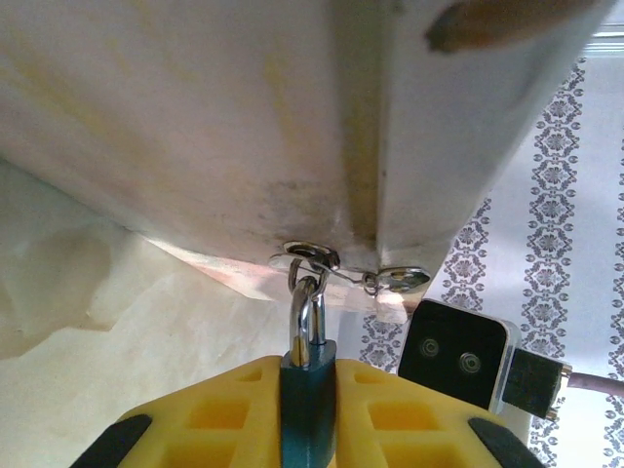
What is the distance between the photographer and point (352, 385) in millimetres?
75

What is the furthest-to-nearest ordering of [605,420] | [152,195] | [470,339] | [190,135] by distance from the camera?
[605,420], [470,339], [152,195], [190,135]

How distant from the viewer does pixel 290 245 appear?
0.290ft

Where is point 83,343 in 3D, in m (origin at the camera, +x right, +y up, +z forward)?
(-0.056, -0.027, 0.096)

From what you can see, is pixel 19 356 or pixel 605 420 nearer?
pixel 19 356

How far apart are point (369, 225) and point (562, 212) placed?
0.73 metres

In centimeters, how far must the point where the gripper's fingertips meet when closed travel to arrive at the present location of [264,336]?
15.7

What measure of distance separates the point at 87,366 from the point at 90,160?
62mm

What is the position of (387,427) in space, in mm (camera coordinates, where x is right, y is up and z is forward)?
(15, -35, 71)

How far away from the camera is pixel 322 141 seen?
1.87 inches

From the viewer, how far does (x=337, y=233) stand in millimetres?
76

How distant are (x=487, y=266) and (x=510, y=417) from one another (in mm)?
577

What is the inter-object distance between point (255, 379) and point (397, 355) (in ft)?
2.17

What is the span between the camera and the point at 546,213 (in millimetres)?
662

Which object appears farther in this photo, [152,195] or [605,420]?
[605,420]

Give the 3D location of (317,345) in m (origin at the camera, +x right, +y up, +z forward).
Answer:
(0.003, -0.024, 0.086)

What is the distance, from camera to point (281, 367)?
0.08 metres

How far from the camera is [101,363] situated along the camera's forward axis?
0.341 ft

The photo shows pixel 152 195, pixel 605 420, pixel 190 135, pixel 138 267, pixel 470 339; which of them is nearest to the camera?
pixel 190 135

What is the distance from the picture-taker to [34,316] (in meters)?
0.08

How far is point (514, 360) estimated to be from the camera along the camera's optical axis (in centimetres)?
15.0

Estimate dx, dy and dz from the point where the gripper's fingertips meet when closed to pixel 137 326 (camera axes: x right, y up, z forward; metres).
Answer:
(-0.052, 0.007, 0.024)

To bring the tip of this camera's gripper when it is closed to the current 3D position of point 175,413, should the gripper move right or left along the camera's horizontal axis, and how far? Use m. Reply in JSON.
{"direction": "left", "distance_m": 0.023}

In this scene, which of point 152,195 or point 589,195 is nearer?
point 152,195

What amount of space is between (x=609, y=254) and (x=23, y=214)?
0.80 m

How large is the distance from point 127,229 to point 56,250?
2.4cm

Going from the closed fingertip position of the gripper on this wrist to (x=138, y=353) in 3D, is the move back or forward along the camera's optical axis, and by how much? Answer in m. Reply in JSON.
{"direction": "forward", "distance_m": 0.026}
